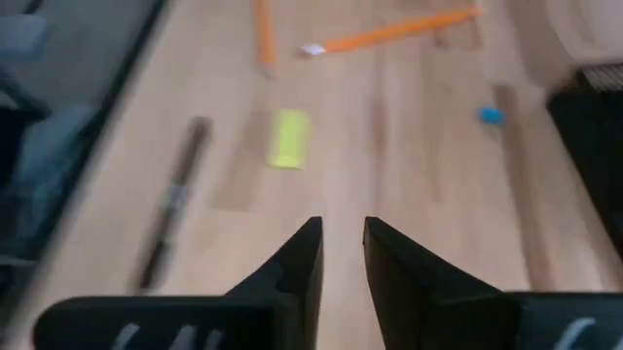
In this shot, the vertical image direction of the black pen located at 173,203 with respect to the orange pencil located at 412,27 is down.
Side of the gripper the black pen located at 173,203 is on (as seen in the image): left
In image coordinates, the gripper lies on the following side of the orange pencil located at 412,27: left.
